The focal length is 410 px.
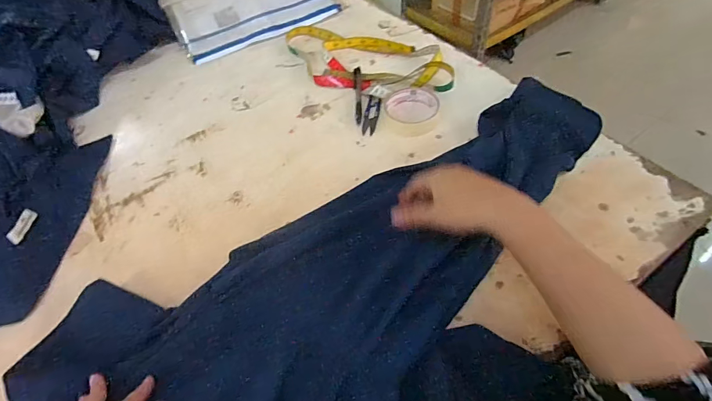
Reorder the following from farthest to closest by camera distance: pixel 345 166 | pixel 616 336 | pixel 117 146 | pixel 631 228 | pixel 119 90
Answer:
1. pixel 119 90
2. pixel 117 146
3. pixel 345 166
4. pixel 631 228
5. pixel 616 336

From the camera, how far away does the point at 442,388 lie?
37.7cm

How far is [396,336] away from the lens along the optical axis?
399 millimetres

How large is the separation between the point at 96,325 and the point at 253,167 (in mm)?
268

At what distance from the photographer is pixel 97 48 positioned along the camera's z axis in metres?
0.722

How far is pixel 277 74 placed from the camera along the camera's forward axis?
70.5 centimetres

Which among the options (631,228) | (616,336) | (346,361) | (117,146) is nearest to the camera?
(616,336)

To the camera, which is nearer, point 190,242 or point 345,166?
point 190,242

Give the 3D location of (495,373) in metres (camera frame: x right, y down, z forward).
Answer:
(0.131, 0.164, 0.382)

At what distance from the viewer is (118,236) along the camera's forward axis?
0.526 meters

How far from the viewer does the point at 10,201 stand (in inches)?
21.08

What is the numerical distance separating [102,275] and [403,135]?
0.429m

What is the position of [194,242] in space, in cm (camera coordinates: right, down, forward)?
(-20.3, 5.2, 50.9)

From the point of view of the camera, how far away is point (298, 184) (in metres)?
0.556

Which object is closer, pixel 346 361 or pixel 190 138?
pixel 346 361

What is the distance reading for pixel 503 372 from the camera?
15.02 inches

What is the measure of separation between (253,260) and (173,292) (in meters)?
0.099

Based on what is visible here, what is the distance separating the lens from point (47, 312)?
0.467m

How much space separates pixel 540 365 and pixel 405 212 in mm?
190

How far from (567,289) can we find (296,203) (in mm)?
328

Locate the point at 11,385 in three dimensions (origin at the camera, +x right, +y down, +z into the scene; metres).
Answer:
(-0.314, 0.169, 0.370)

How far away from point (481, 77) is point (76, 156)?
25.85 inches

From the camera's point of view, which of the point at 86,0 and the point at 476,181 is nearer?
the point at 476,181
